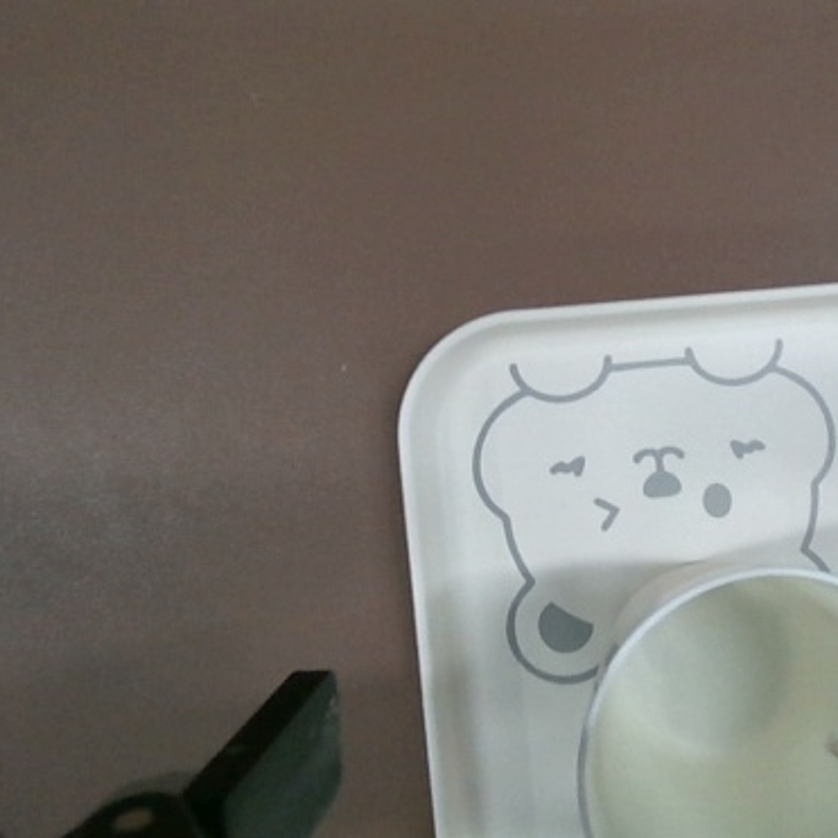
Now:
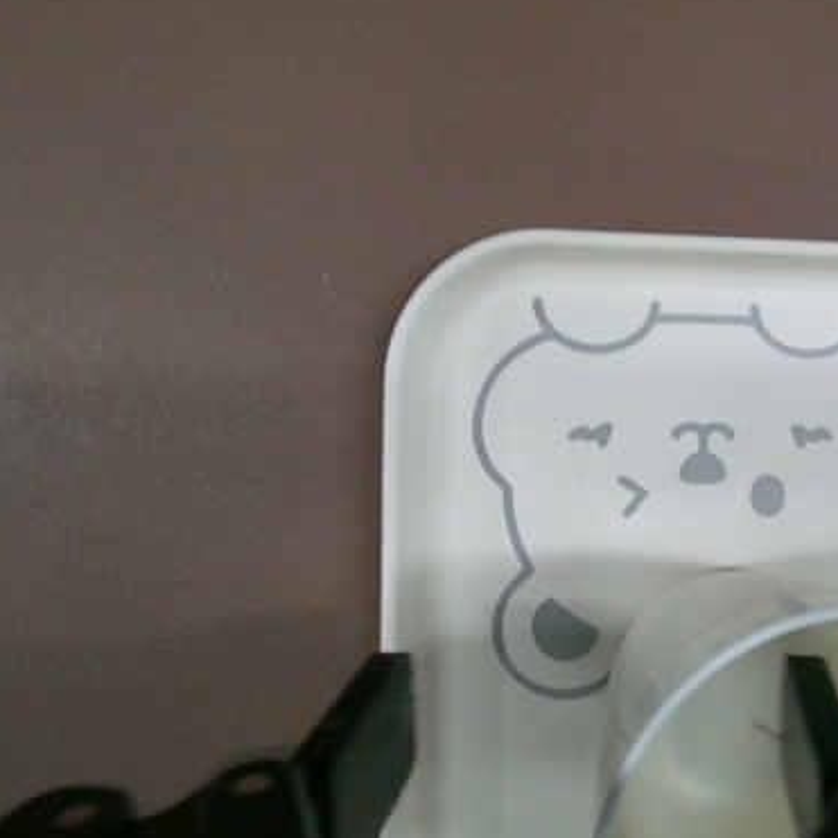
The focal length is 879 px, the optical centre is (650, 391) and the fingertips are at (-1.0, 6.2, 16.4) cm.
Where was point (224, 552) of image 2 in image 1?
[288, 595]
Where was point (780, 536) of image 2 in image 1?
[731, 532]
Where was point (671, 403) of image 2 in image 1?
[630, 434]
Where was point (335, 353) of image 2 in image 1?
[357, 427]
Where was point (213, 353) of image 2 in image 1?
[262, 438]
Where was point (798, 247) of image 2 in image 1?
[716, 298]
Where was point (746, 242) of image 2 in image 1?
[674, 300]
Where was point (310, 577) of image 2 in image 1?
[358, 607]
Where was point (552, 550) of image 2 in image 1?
[548, 564]
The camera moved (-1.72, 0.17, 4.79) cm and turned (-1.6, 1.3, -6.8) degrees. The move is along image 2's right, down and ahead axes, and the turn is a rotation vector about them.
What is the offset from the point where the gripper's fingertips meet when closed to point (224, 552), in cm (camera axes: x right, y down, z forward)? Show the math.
Same point in image 1: (288, 595)
Lens distortion: small
Without the rotation = (288, 595) rotated by (1.6, -1.3, 6.8) degrees = (246, 526)
Parallax in y = 526 - 552 = -26 px
Pixels from centre = 526 - 391 = 135 px
Depth = (focal length * move down - pixels from centre * move ahead) / parallax = (879 * 0.17 - 135 * 4.79) / (-26) = (149.43 - 646.65) / (-26) = -497.22 / (-26) = 19.1 cm
Right of the camera = (x - centre x) * depth / focal length = (224 - 650) * 19.1 / 879 = -9.3 cm
Down from the camera = (y - centre y) * depth / focal length = (552 - 391) * 19.1 / 879 = 3.5 cm
From the fingertips = (right, down, depth) - fingertips = (-9.3, 3.5, 19.1) - (-1.0, 6.2, 16.4) = (-8.3, -2.7, 2.7) cm
Between the fingers? no
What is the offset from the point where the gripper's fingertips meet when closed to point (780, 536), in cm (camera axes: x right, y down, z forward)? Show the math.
Same point in image 1: (731, 532)
Lens distortion: small
Without the rotation = (731, 532) rotated by (1.6, -1.3, 6.8) degrees = (695, 514)
Parallax in x = 695 - 780 = -85 px
Pixels from centre = 695 - 650 = 45 px
Depth = (focal length * move right - pixels from centre * move ahead) / parallax = (879 * (-1.72) - 45 * 4.79) / (-85) = (-1511.88 - 215.55) / (-85) = -1727.43 / (-85) = 20.3 cm
Right of the camera = (x - centre x) * depth / focal length = (780 - 650) * 20.3 / 879 = 3.0 cm
Down from the camera = (y - centre y) * depth / focal length = (536 - 391) * 20.3 / 879 = 3.3 cm
From the fingertips = (right, down, depth) - fingertips = (3.0, 3.3, 20.3) - (-1.0, 6.2, 16.4) = (4.0, -2.9, 3.9) cm
Between the fingers? no
